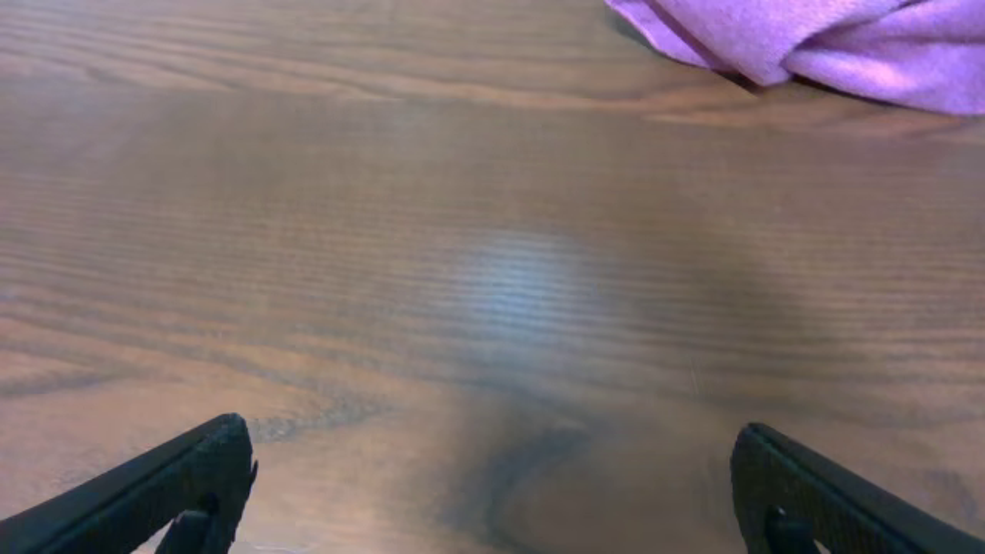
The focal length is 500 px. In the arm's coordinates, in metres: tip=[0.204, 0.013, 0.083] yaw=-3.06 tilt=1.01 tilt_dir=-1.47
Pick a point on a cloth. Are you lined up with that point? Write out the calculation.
Cloth: at (894, 51)
Spot straight below the gripper: (495, 523)
Error right in the image ≈ 0.212 m
Error up in the image ≈ 0.222 m
Image right, in the arm's axes = (cos(yaw), sin(yaw)) = (cos(-3.06), sin(-3.06)) = (-0.997, -0.082)
Image up, in the arm's axes = (-sin(yaw), cos(yaw)) = (0.082, -0.997)
Move = error right × image right + error up × image up = 0.212 × (-0.997, -0.082) + 0.222 × (0.082, -0.997) = (-0.193, -0.239) m
New position = tip + move = (0.204, 0.013) + (-0.193, -0.239) = (0.011, -0.226) m
Length of the move = √((-0.193)² + (-0.239)²) = 0.307 m
Lined up (within 0.02 m)? 0.307 ≥ 0.02, so no
